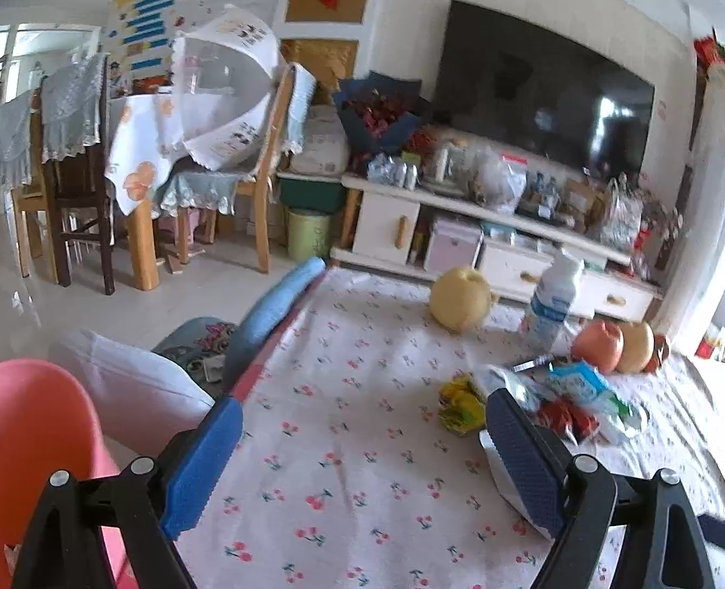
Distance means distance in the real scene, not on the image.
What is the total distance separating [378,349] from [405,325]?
2.61 inches

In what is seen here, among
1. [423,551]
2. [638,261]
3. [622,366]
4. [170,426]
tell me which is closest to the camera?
[423,551]

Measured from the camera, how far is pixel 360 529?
0.585 feet

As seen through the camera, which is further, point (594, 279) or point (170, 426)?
point (594, 279)

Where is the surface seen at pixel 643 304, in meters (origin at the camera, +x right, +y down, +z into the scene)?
(1.556, 0.042, 1.360)

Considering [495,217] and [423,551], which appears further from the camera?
[495,217]

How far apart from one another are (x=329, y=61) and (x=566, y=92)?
1.20 metres

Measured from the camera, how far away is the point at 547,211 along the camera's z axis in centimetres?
135.5

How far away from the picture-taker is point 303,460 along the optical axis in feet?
0.73

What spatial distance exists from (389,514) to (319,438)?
0.08 meters

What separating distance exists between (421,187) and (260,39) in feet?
3.00

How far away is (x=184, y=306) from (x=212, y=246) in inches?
23.14

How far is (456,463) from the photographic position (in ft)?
0.78

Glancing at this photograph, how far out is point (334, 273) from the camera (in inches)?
19.93

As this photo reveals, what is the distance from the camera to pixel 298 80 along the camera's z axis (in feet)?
3.56

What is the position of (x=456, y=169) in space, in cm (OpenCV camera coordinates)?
(41.5, -55.6, 135.8)

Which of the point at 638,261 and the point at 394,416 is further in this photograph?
the point at 638,261

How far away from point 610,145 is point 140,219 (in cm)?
221.4

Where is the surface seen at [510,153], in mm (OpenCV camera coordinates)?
(729, -700, 1427)

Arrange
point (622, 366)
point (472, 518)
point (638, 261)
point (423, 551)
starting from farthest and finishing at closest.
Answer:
point (638, 261)
point (622, 366)
point (472, 518)
point (423, 551)

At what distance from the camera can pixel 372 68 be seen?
1362 mm

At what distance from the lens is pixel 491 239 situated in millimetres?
1368

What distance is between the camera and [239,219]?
179.8 cm
